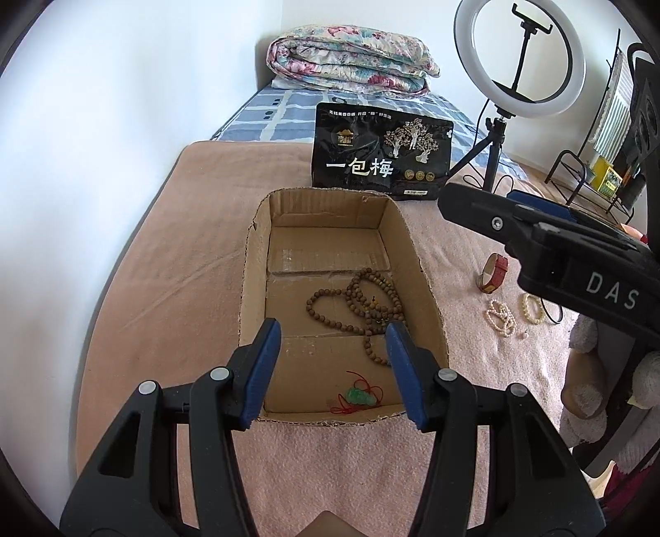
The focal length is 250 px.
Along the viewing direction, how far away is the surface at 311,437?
The camera is 20 centimeters from the surface at 311,437.
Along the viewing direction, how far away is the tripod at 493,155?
The camera is 36 centimeters from the tripod at 493,155.
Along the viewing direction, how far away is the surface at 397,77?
The camera is 88 centimeters from the surface at 397,77.
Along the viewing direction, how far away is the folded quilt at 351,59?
The camera is 82 centimeters from the folded quilt at 351,59.
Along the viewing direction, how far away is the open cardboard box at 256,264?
The camera is 27 centimeters from the open cardboard box at 256,264.
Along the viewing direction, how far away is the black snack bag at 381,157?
The camera is 38 centimeters from the black snack bag at 381,157.
